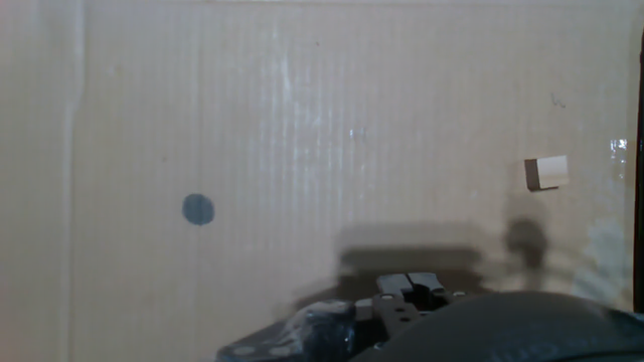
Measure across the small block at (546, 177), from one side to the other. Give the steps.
Physical span ≈ 2.0 cm
Opposite edges: (545, 158), (548, 188)
Span in the image = √((548 - 545)² + (188 - 158)²) = 30 px
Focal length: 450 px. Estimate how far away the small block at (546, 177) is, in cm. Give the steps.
Distance from the camera = focal length × physical span / span in the image = 450 × 2.0 / 30 = 30.0 cm
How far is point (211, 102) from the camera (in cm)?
31.7
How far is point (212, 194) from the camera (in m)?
0.317
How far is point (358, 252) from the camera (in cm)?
31.8
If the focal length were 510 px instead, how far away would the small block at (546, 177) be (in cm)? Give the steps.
Distance from the camera = focal length × physical span / span in the image = 510 × 2.0 / 30 = 34.0 cm
